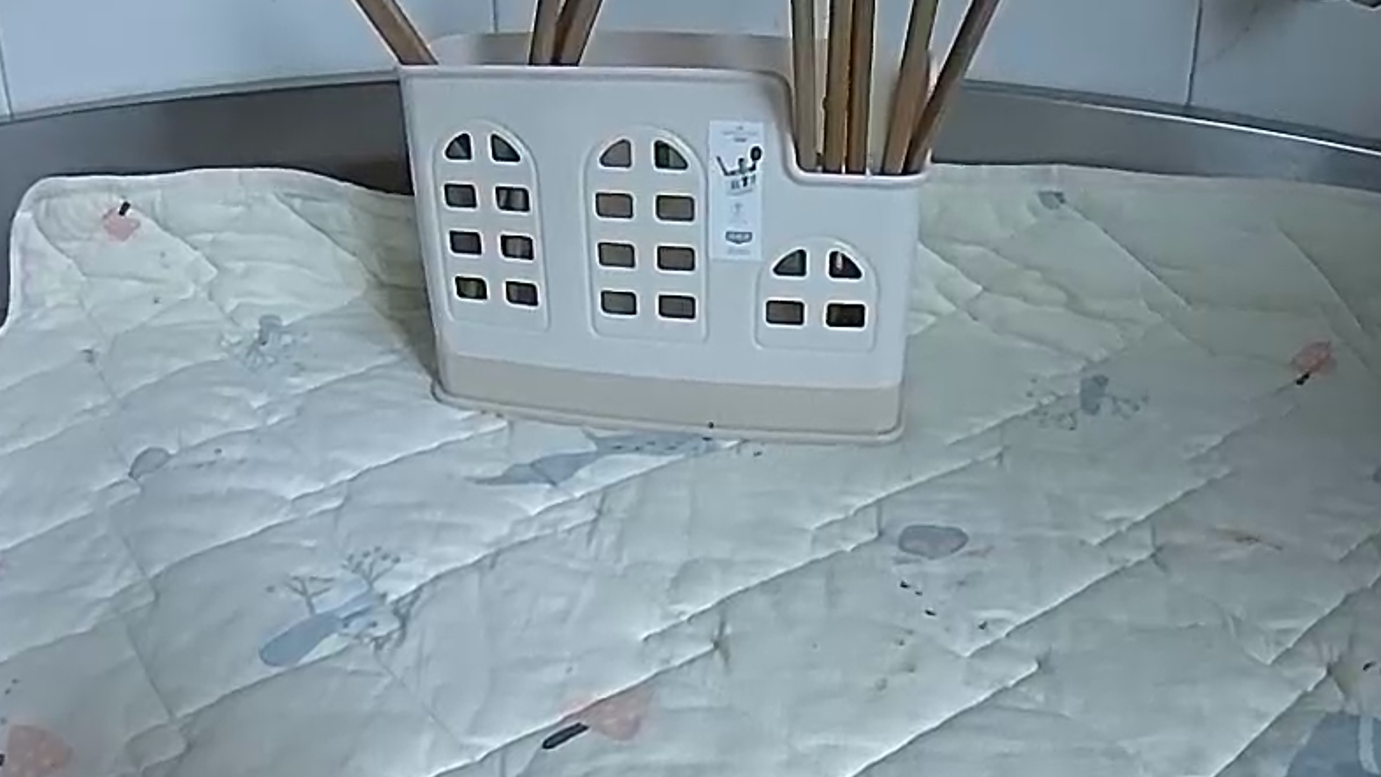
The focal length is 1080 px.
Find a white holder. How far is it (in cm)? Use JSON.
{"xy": [626, 238], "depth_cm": 38.0}
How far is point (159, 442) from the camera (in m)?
0.416
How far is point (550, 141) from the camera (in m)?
0.363
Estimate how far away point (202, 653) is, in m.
0.312
